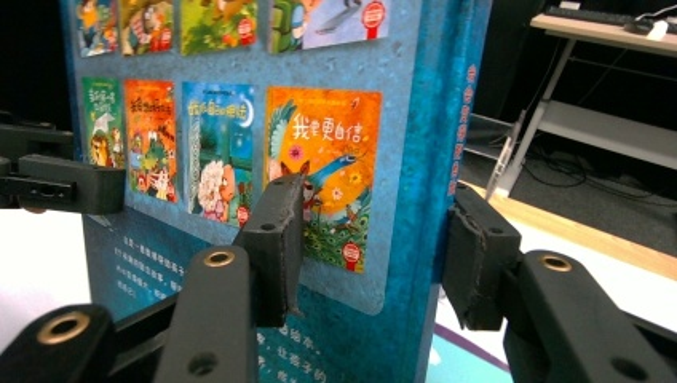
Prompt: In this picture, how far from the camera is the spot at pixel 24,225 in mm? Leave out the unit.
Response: 359

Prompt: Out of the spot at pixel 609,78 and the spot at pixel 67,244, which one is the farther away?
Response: spot at pixel 609,78

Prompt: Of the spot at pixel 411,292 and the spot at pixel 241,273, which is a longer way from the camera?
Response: spot at pixel 411,292

